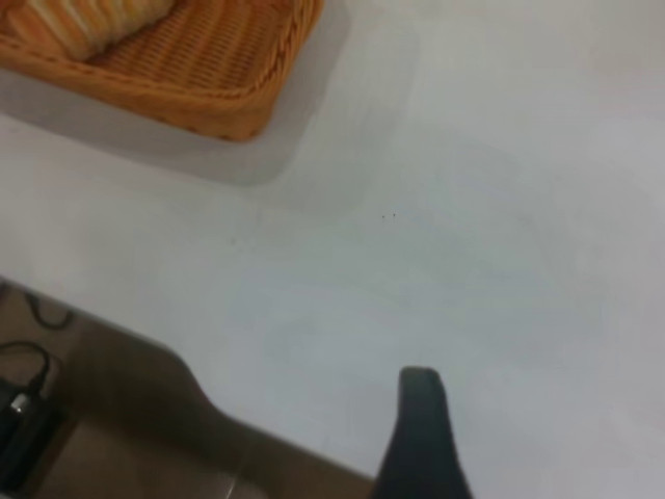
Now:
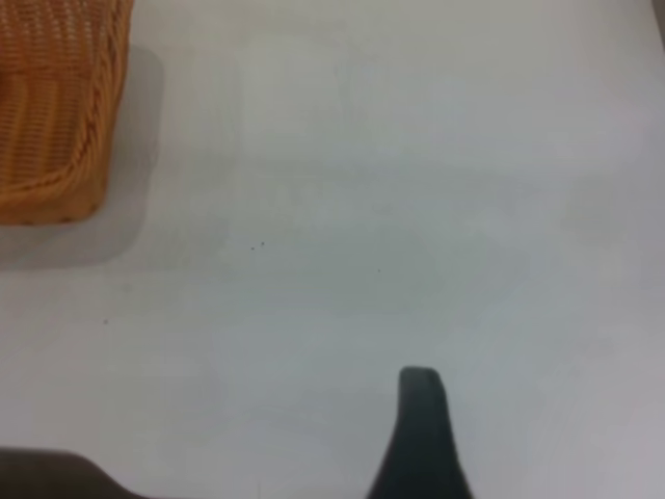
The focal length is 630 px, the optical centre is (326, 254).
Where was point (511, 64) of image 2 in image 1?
out of view
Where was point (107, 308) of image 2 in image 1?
[237, 229]
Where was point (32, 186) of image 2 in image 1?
[213, 96]
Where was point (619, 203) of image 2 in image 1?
out of view
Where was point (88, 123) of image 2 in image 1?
[279, 52]
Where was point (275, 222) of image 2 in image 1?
[414, 198]
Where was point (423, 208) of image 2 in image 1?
[567, 229]
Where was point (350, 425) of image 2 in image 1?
hidden
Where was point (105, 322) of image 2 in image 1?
[232, 242]
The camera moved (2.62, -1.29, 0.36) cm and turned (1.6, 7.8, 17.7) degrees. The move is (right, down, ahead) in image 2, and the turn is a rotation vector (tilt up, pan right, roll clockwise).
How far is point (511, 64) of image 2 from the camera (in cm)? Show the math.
In image 1: out of view, so can't triangulate
Depth by eye ≈ 54.8 cm
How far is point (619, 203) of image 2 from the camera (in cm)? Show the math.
In image 1: out of view, so can't triangulate
Depth by eye ≈ 49.4 cm
